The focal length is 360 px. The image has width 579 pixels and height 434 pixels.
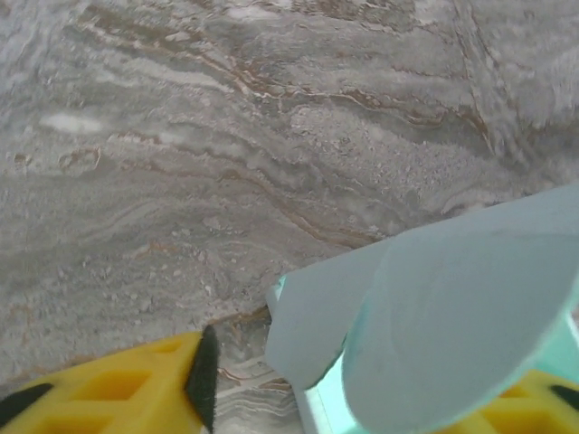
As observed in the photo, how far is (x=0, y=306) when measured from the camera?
17.1cm

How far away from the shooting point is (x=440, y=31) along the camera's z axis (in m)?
0.32

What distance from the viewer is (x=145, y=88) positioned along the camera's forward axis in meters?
0.23

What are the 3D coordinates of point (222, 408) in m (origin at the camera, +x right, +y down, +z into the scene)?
(-0.036, 0.096, 0.177)

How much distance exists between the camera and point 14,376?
0.16 meters

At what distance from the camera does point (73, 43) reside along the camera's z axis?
0.23m

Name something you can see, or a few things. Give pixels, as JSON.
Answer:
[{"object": "paper box", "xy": [452, 316]}]

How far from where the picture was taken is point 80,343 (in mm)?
173

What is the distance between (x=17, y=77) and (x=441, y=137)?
0.29 metres

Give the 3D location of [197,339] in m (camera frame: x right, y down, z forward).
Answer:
(-0.023, 0.029, 0.083)

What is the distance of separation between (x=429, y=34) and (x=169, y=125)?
24.5 centimetres

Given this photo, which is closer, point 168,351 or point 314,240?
point 168,351

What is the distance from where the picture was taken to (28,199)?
0.19 m

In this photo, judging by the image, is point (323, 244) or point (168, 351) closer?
point (168, 351)

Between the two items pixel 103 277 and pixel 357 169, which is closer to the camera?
pixel 103 277

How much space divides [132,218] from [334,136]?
5.63 inches

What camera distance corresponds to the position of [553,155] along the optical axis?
0.30 meters

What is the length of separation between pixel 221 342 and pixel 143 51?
0.20 meters
